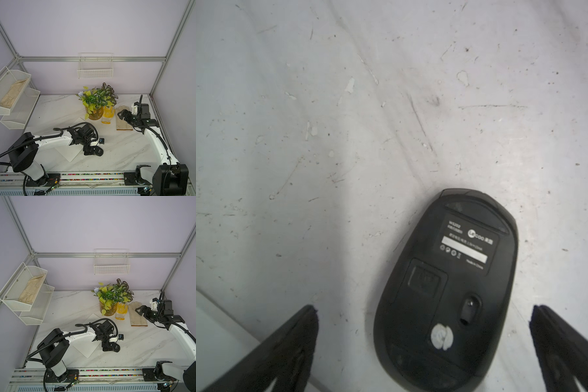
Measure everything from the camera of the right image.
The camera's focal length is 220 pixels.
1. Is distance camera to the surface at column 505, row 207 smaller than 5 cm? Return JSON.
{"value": false}
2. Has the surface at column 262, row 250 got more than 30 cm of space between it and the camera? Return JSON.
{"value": false}
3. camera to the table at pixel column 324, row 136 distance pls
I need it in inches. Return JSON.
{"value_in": 6.0}
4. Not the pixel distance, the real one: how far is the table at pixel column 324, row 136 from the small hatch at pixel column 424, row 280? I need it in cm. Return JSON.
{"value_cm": 10.5}
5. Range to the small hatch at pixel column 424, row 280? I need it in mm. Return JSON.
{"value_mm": 109}
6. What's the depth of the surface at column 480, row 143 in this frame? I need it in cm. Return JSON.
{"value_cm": 13.2}
